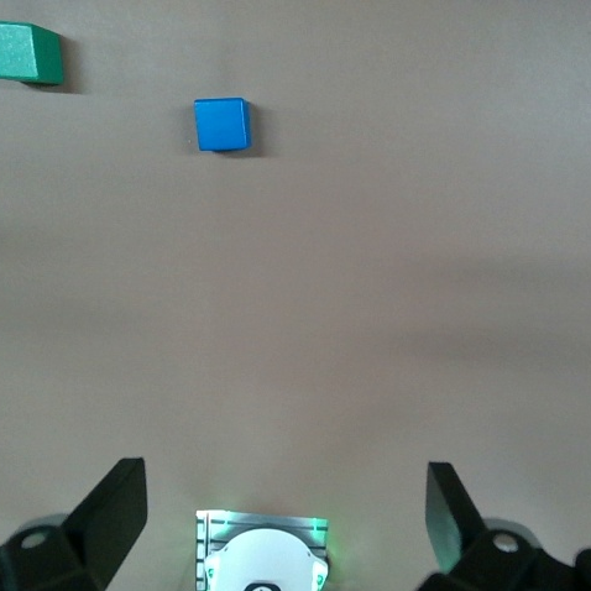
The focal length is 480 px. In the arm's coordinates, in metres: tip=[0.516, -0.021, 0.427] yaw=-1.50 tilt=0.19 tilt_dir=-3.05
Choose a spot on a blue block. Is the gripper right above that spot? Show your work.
Blue block: pixel (223, 118)
Going straight down, the gripper lands at: (308, 239)
Offset right in the image ≈ -0.082 m
Offset up in the image ≈ 0.136 m
Image right, in the arm's axes = (cos(yaw), sin(yaw)) = (cos(-1.50), sin(-1.50)) = (0.071, -0.997)
Image up, in the arm's axes = (-sin(yaw), cos(yaw)) = (0.997, 0.071)
Move = offset right * image right + offset up * image up = -0.082 * (0.071, -0.997) + 0.136 * (0.997, 0.071) = (0.130, 0.091) m
Target = tip + move = (0.516, -0.021) + (0.130, 0.091) = (0.646, 0.070) m
Distance to move = sqrt(0.130^2 + 0.091^2) = 0.159 m
Lined up (within 0.02 m)? 0.159 >= 0.02, so no
